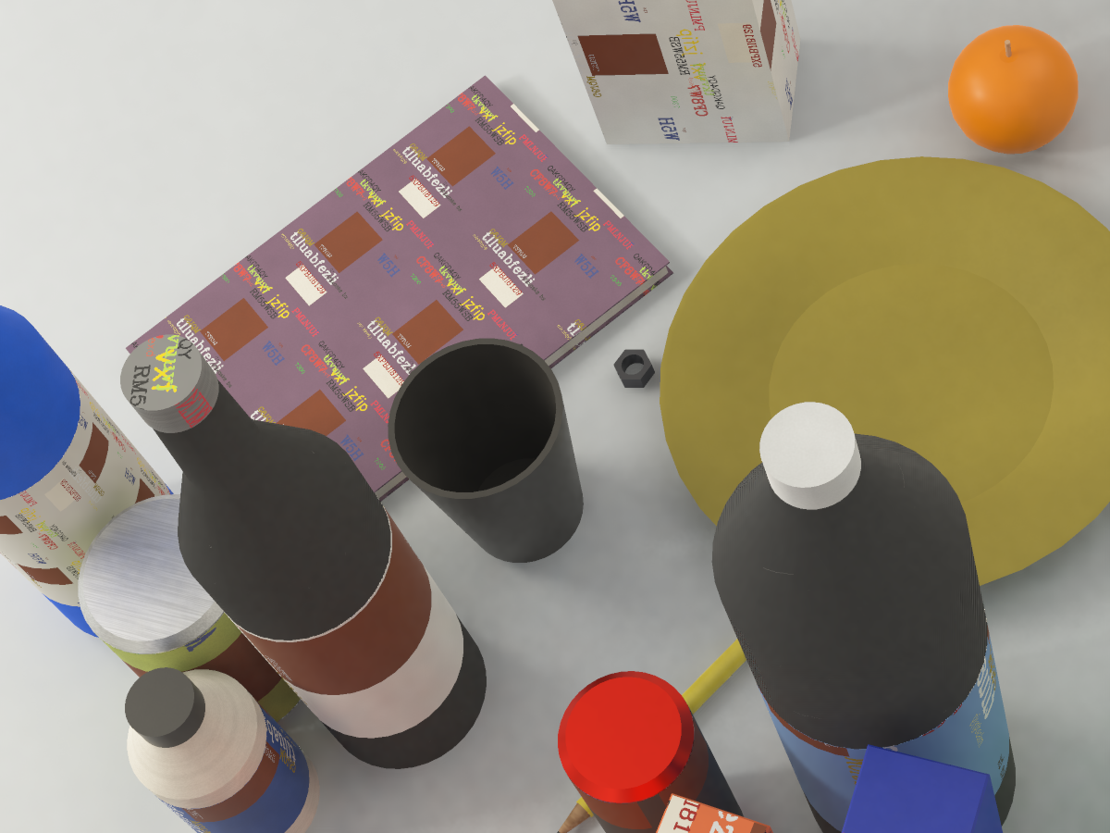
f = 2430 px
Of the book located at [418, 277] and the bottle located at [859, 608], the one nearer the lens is the bottle.
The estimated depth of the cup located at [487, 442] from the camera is 1.122 m.
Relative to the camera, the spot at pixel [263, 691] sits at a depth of 1.077 m.
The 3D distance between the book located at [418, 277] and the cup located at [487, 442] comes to 0.111 m.
